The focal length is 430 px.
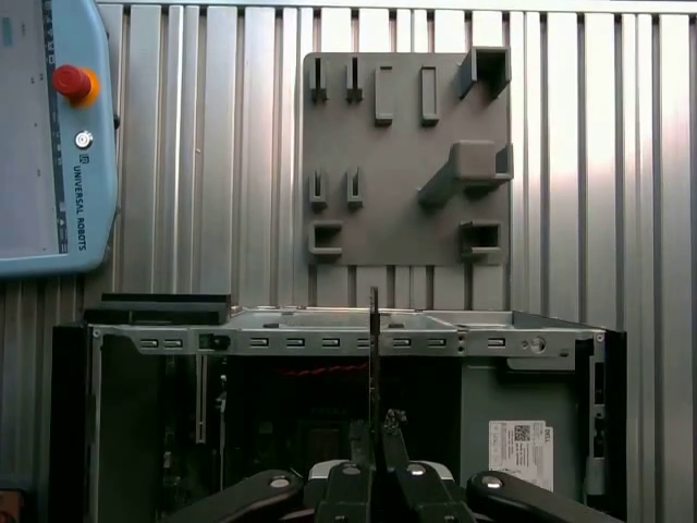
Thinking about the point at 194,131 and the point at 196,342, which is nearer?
the point at 196,342

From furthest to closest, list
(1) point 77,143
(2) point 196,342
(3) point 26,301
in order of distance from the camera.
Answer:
(3) point 26,301 > (1) point 77,143 > (2) point 196,342

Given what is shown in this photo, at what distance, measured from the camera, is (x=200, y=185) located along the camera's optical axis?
0.438m

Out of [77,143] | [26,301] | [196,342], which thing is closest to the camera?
[196,342]

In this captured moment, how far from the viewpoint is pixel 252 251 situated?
0.436 m

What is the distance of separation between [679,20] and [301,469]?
0.604 m

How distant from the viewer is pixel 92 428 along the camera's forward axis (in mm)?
269

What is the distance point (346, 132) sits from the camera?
0.435 meters

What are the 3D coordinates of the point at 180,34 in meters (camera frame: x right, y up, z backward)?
(-0.172, 0.241, -0.442)

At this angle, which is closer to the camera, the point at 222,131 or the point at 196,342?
the point at 196,342

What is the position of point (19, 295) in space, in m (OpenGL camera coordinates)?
(-0.332, -0.029, -0.432)

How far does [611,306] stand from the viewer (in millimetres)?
440

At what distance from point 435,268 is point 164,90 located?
1.091ft

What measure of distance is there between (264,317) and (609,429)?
25.3cm

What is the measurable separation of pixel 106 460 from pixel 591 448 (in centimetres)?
33.7

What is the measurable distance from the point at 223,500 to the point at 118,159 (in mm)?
430

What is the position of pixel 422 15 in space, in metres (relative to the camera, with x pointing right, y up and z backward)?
(0.078, 0.263, -0.447)

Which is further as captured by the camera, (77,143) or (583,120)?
(583,120)

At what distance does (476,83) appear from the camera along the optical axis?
1.441 feet

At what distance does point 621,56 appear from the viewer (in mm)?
449

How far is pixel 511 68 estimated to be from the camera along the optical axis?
404mm

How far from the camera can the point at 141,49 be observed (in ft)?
1.443

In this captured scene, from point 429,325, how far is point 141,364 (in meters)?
0.260
